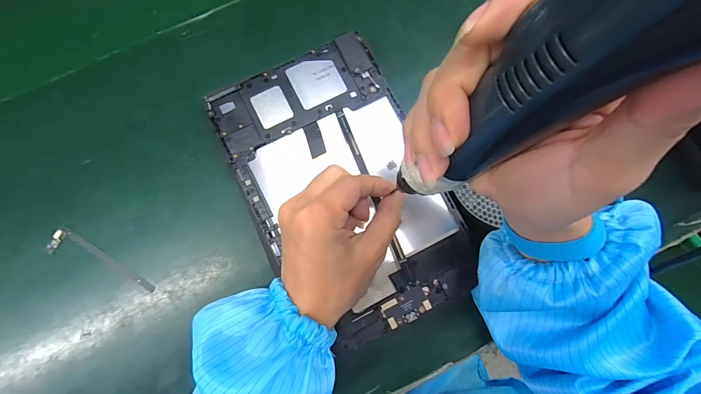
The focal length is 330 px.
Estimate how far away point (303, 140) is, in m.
0.268
